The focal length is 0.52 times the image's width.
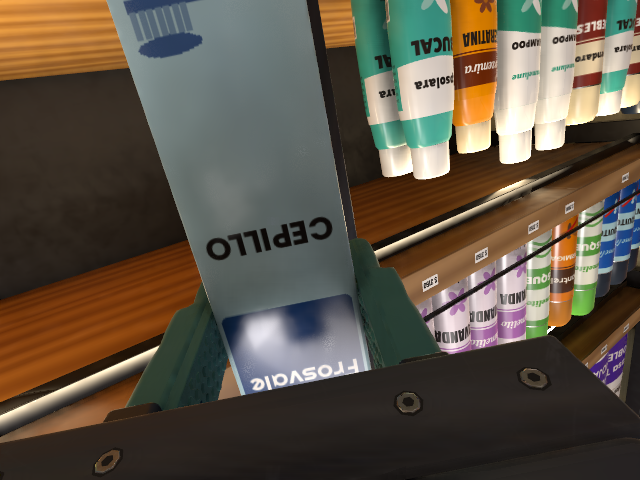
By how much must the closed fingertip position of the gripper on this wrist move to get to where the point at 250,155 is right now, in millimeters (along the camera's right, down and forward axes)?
(-7, -39, -53)

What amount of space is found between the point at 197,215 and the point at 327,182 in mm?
41

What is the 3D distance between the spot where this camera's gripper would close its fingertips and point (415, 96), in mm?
252

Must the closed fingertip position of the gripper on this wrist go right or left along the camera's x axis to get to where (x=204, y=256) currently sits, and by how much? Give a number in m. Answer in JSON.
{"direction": "left", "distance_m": 0.024}

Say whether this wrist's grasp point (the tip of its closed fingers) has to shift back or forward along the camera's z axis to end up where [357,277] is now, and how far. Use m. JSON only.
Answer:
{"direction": "back", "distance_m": 0.033}

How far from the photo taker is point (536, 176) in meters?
0.515

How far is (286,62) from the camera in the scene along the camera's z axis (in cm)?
9.1

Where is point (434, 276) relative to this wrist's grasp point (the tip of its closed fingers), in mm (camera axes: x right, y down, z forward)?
(130, 23, 196)

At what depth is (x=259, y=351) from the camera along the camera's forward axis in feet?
0.393

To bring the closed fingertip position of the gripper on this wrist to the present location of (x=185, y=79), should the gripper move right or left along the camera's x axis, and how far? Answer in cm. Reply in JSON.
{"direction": "left", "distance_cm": 2.3}

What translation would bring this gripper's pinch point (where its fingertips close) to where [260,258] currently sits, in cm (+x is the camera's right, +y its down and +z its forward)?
(-0.6, -0.8, -4.3)

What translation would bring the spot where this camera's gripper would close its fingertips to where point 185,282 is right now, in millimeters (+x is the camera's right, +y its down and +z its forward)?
(-157, 39, 277)

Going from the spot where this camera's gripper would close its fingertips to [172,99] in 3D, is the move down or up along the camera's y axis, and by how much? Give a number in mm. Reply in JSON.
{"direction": "up", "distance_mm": 52}

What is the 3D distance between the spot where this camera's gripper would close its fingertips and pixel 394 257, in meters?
0.247

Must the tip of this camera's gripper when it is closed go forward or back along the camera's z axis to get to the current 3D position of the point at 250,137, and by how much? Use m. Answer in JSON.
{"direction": "back", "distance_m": 0.055}

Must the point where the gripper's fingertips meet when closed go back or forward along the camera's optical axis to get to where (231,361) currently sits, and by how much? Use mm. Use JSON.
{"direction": "back", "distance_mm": 31}

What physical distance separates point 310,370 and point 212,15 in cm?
11.4

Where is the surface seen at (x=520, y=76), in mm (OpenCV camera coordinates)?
(234, -191, 398)

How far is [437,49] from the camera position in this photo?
1.042 ft

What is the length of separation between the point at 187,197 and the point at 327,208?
4.2 cm
